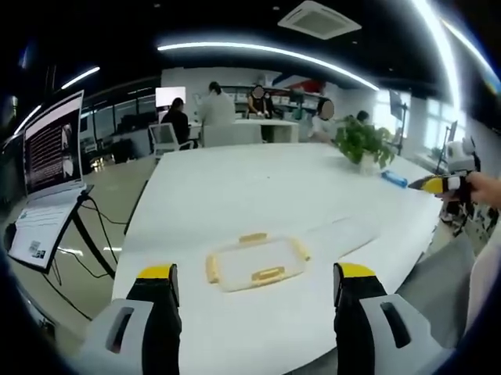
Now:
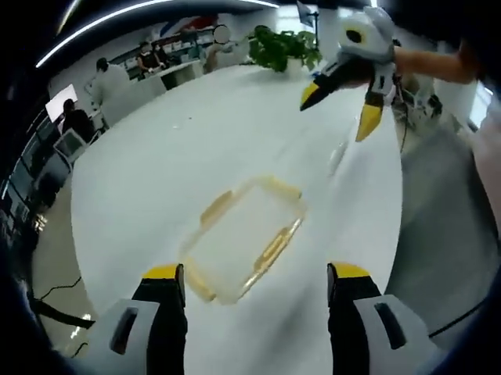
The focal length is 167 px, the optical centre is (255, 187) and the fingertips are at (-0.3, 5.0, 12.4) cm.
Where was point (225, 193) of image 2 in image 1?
[261, 233]
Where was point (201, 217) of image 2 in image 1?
[239, 238]
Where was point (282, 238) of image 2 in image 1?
[278, 272]
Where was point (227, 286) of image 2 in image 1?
[229, 280]
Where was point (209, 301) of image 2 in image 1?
[212, 282]
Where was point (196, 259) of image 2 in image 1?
[221, 258]
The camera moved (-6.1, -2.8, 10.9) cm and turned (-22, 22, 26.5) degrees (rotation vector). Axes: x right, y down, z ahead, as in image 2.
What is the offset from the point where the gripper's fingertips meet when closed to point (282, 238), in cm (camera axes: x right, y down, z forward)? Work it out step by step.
In image 1: (278, 272)
Lens distortion: too large to triangulate
Estimated depth ~ 19.9 cm
Right of the camera ~ 3.3 cm
Down from the camera ~ 6.3 cm
Offset = (right, down, depth) - fingertips = (3.3, 6.3, 19.9) - (-0.3, 5.0, 12.4) = (3.6, 1.3, 7.5) cm
Between the fingers? no
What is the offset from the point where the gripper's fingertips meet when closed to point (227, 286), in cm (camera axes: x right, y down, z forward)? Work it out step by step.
In image 1: (229, 280)
Lens distortion: significant, but it mostly cancels in the depth
Without the rotation = (229, 280) rotated by (22, -22, -26.5) degrees = (197, 230)
Parallax in y = 230 - 286 = -56 px
Pixels from centre = 230 - 187 = 43 px
Depth = (focal length * move down - pixels from centre * move ahead) / parallax = (167 * (-2.8) - 43 * 10.9) / (-56) = (-467.6 - 468.7) / (-56) = -936.3 / (-56) = 16.7 cm
Right of the camera ~ -3.2 cm
Down from the camera ~ 11.4 cm
Offset = (right, down, depth) - fingertips = (-3.2, 11.4, 16.7) - (-0.3, 5.0, 12.4) = (-2.9, 6.4, 4.3) cm
Between the fingers? no
